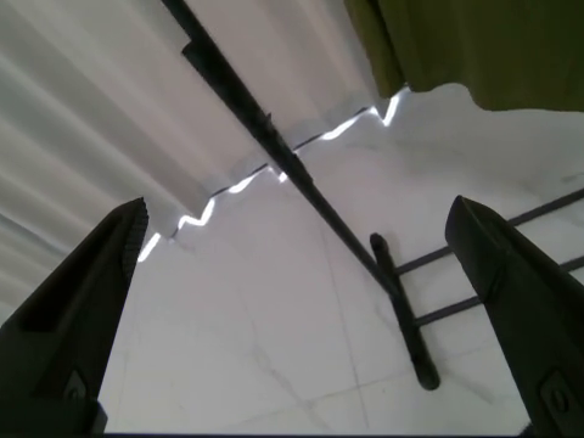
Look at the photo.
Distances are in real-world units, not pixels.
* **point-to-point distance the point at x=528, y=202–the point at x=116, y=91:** 1.198 metres.
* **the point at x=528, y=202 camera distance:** 0.927 metres.
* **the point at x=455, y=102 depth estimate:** 1.220 metres.
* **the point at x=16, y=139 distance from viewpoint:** 1.192 metres.
